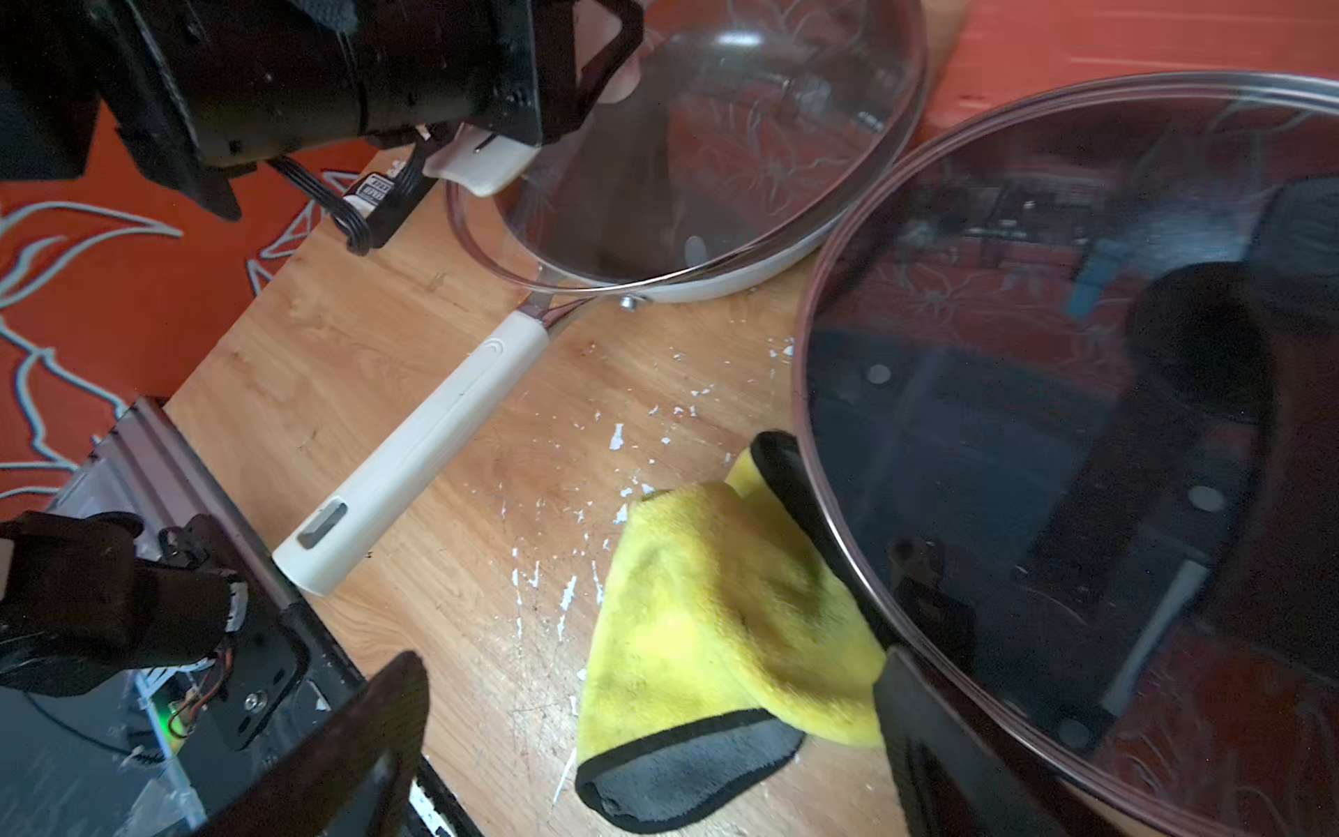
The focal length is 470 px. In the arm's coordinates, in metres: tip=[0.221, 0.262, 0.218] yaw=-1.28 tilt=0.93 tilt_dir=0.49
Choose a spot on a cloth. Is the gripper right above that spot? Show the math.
Cloth: at (713, 601)
Going straight down, the gripper lands at: (730, 659)
Gap right in the picture ≈ -0.006 m
Gap up in the picture ≈ 0.022 m
Picture right, in the arm's axes = (cos(yaw), sin(yaw)) = (cos(-1.28), sin(-1.28)) = (0.287, -0.958)
Picture up, in the arm's axes = (-sin(yaw), cos(yaw)) = (0.958, 0.287)
Move = gap right × picture right + gap up × picture up = -0.006 × (0.287, -0.958) + 0.022 × (0.958, 0.287) = (0.019, 0.012) m
New position = tip + move = (0.221, 0.262) + (0.019, 0.012) = (0.240, 0.274) m
Distance to move = √(0.019² + 0.012²) = 0.022 m
Lined up (within 0.02 m)? 0.022 ≥ 0.02, so no
